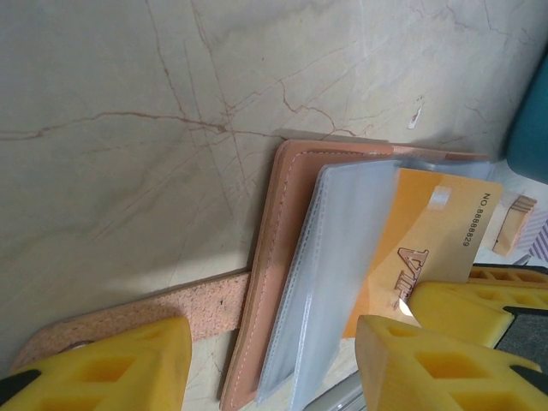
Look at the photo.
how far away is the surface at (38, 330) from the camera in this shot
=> 2.7 inches
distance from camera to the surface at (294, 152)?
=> 3.6 inches
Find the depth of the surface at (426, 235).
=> 5.6 inches
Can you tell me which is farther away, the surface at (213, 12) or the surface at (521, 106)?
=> The surface at (521, 106)
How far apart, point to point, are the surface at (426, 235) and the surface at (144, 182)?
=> 4.7 inches
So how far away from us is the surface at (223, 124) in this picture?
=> 3.0 inches
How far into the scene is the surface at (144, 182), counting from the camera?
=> 2.8 inches
